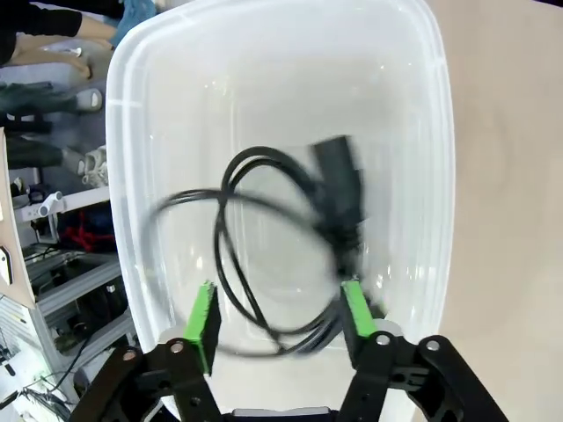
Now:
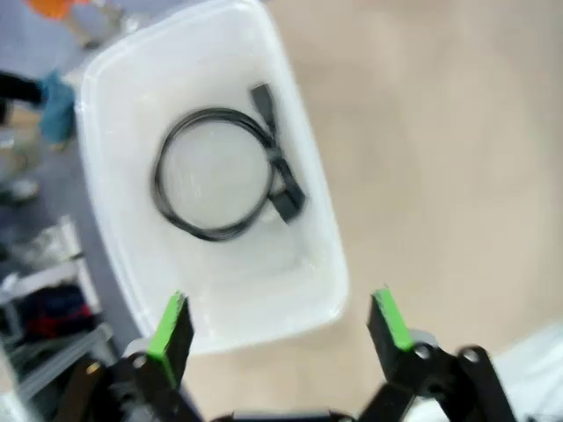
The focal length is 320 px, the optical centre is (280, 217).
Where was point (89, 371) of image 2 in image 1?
on the gripper
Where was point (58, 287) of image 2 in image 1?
[105, 203]
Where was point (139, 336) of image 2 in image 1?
hidden
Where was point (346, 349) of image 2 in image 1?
out of view
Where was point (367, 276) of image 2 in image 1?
hidden
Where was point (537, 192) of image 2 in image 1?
out of view
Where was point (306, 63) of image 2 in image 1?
[454, 95]
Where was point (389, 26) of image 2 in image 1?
out of view
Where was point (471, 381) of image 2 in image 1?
on the gripper
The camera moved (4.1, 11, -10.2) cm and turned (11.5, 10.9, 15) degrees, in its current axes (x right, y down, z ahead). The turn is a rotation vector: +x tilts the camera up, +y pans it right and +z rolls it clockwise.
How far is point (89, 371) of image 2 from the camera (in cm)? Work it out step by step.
Same point in image 1: it moves with the camera, so can't triangulate
Depth: about 8.5 cm
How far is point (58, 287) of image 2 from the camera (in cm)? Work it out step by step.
Same point in image 1: (105, 203)
Lens distortion: too large to triangulate
Depth: about 131.4 cm
